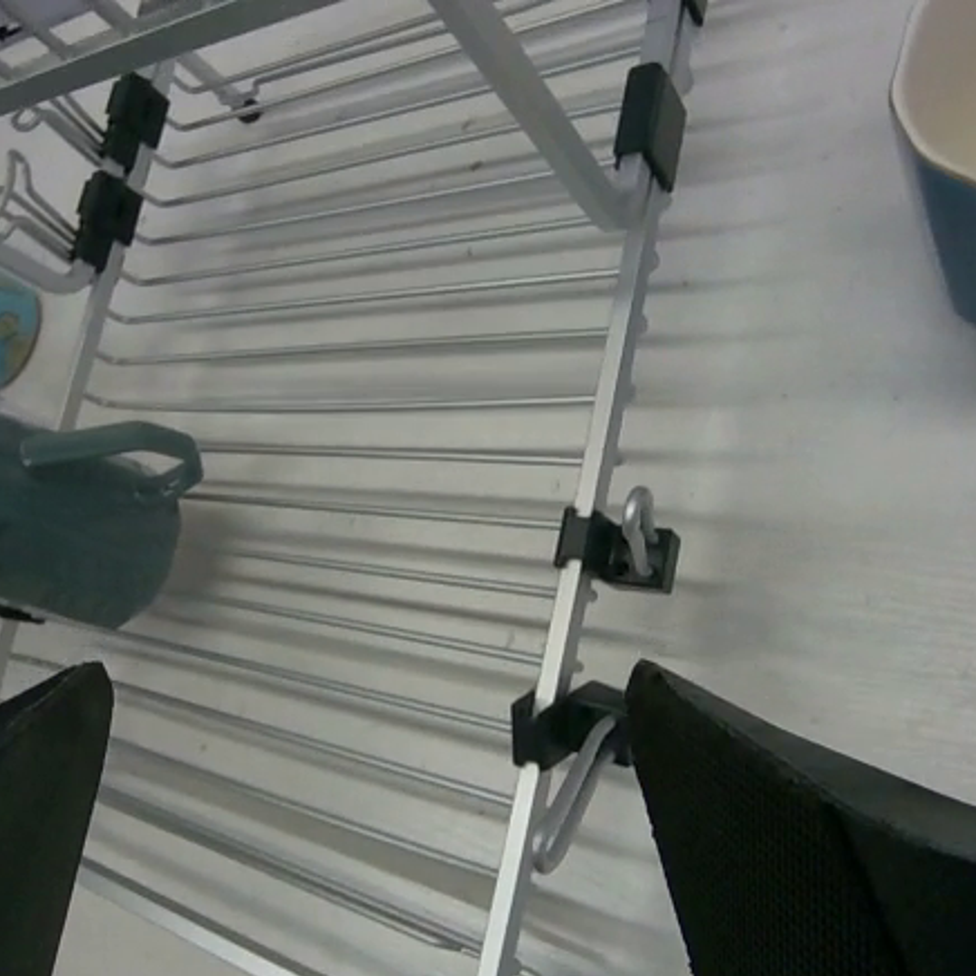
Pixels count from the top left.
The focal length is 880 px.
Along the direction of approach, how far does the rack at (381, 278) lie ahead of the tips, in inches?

12.0

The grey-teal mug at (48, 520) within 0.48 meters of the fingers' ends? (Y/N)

Y.

